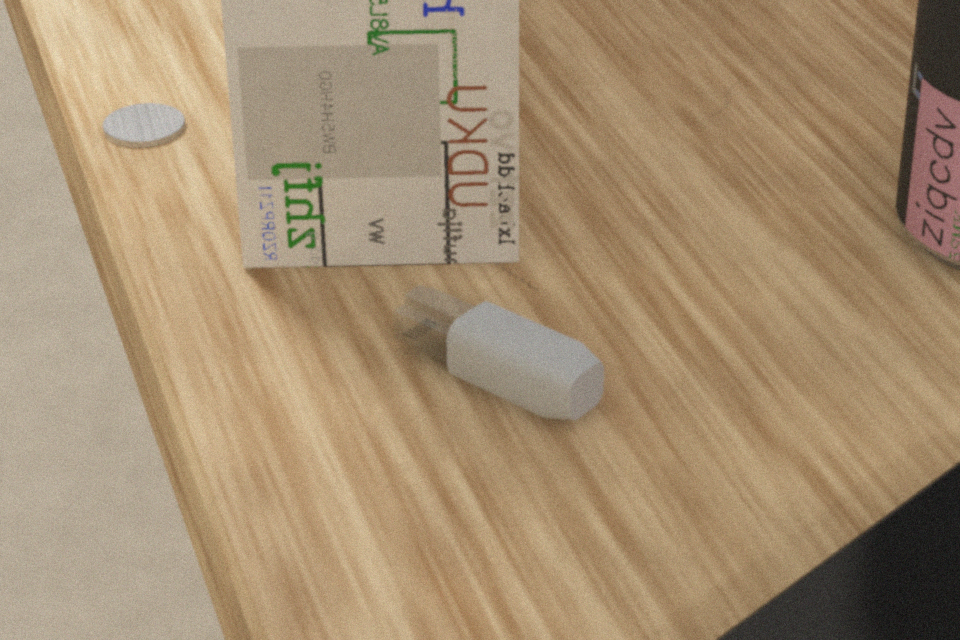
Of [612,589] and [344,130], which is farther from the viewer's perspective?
[344,130]

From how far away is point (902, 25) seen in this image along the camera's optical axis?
55.9cm

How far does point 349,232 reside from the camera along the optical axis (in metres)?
0.455

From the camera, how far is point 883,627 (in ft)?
1.141

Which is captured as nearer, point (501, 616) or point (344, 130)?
point (501, 616)

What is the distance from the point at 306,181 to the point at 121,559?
1.243 meters

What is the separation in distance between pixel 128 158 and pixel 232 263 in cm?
5.6

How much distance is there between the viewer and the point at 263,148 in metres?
0.443

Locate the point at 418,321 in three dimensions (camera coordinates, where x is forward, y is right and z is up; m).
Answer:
(0.423, -0.012, 0.000)

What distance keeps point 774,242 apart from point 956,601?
0.131 meters

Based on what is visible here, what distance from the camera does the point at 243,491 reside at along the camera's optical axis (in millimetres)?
394

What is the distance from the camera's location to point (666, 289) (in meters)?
0.451

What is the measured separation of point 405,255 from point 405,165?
2.2 centimetres

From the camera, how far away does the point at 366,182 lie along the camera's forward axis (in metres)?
0.448

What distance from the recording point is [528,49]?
1.803 feet

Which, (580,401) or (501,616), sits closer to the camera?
(501,616)

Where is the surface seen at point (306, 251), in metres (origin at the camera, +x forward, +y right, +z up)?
(0.457, -0.037, 0.015)
